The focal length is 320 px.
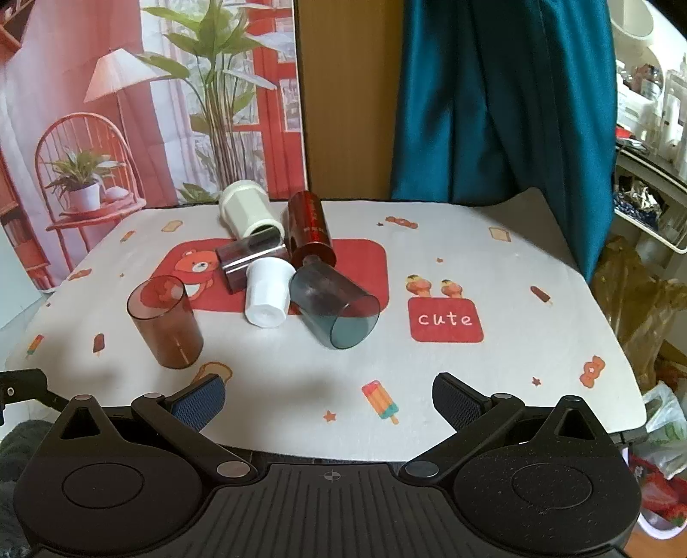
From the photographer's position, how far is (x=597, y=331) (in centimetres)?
34.2

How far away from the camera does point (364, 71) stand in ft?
1.735

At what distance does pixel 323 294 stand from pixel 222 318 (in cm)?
15.1

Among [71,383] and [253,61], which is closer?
[71,383]

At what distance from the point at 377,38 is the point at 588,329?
0.621 meters

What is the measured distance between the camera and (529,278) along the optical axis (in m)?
0.435

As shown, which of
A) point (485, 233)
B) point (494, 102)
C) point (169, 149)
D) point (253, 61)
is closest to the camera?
point (494, 102)

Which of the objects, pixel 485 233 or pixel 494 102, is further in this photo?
pixel 485 233

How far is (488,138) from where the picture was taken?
0.475 metres

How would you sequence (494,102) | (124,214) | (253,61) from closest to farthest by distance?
(494,102) < (253,61) < (124,214)

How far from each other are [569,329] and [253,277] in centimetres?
43.3

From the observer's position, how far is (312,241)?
42.2cm

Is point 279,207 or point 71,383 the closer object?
point 71,383

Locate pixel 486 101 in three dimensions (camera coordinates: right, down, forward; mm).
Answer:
(261, -328, 412)

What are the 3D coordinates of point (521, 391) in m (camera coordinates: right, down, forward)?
(0.212, 0.102, 0.299)

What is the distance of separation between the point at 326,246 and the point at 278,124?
511 millimetres

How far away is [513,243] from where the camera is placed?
50.7cm

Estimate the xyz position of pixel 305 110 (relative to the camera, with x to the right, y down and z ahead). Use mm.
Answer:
(-60, -475, 710)

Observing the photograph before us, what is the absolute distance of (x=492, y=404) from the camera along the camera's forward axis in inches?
3.48

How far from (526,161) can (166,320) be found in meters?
0.609

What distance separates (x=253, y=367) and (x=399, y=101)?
19.88 inches

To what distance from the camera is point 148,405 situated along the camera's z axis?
81 mm

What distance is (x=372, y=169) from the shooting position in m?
0.671
